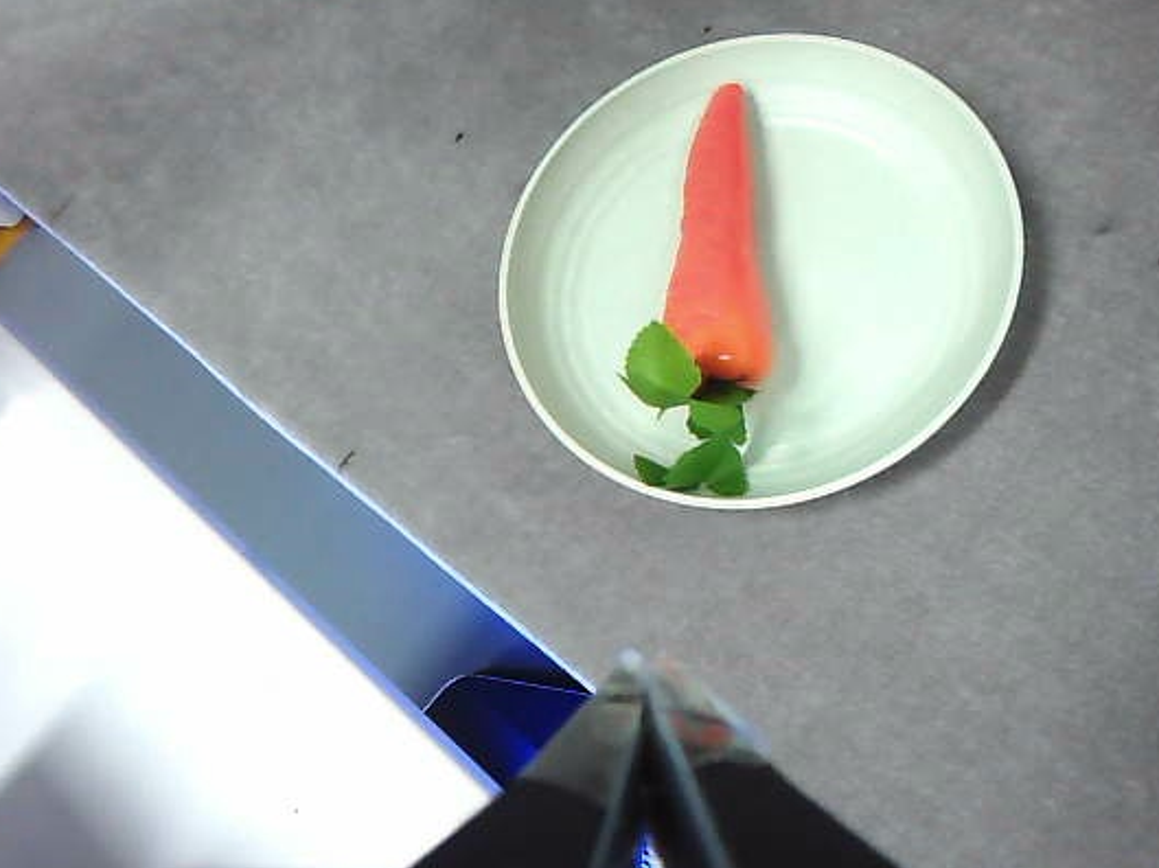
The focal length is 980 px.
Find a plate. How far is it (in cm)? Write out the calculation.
Pixel: (873, 218)
Opposite edges: (541, 418), (982, 123)
Apparent size = √((982 - 541)² + (418 - 123)²) = 531 px
Real size ≈ 19.8 cm
Distance = focal length × real size / apparent size = 980 × 19.8 / 531 = 36.5 cm
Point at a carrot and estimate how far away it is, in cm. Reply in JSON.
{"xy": [717, 224], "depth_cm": 37.3}
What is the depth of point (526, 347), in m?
0.391
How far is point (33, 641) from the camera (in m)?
0.433
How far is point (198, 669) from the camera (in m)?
0.430
